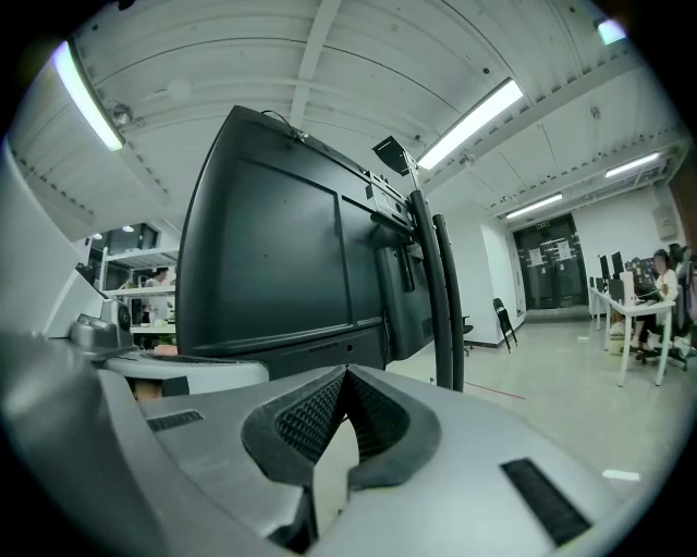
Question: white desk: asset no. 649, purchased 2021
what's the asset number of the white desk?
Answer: 649

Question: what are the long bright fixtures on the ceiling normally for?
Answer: Lighting the room

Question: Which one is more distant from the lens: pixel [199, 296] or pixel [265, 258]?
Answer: Pixel [265, 258], it's more distant.

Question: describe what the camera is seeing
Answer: A fisheye view past grey gripper jaws shows the back of a large black display on a stand in a white room, with a person sitting at a desk on the right.

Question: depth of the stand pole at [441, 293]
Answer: I'd say 42.4 cm.

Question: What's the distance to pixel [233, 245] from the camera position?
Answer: I'd estimate 20.9 cm.

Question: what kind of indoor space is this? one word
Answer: Office

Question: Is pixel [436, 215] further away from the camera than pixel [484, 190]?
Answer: No

